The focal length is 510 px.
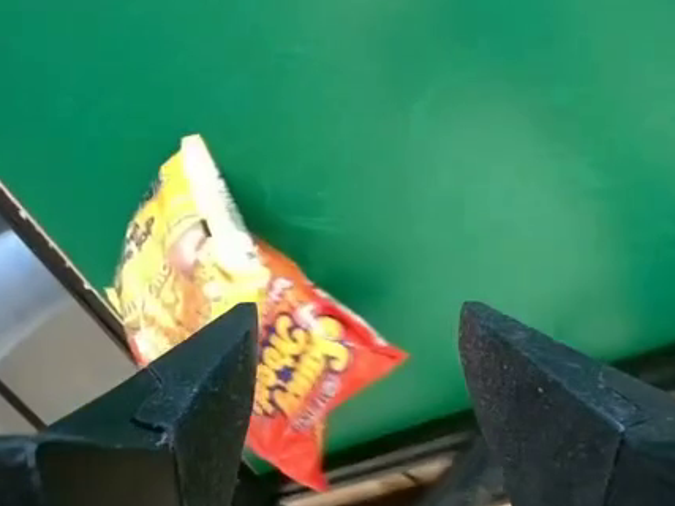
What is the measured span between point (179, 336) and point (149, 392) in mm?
239

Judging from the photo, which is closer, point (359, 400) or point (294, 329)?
point (294, 329)

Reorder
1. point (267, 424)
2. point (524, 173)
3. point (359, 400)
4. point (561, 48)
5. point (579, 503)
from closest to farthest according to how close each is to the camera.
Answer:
point (579, 503) → point (561, 48) → point (524, 173) → point (267, 424) → point (359, 400)

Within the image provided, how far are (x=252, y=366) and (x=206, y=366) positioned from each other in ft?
0.073

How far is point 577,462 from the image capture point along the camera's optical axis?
69 mm

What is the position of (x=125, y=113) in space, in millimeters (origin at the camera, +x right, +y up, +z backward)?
(-130, 86, -309)

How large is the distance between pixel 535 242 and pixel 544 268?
0.017 m

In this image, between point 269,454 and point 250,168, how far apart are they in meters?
0.177

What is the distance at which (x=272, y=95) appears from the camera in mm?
283

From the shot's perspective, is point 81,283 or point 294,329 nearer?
point 294,329

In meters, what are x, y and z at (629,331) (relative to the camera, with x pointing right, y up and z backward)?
(0.168, -0.045, -0.301)

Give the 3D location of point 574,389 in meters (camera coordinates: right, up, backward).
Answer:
(0.031, -0.018, -0.069)

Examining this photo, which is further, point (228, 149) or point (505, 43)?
point (228, 149)

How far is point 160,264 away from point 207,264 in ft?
0.128

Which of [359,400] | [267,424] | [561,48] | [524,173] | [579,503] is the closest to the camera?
[579,503]

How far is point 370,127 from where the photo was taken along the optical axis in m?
0.279

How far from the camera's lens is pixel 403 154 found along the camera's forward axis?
0.282m

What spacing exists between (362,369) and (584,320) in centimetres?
13.3

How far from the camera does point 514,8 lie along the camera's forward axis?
23.8 cm

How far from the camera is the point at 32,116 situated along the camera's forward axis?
1.067ft

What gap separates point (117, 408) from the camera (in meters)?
0.063

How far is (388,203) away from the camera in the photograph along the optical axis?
0.976ft

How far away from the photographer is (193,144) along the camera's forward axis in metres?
0.302
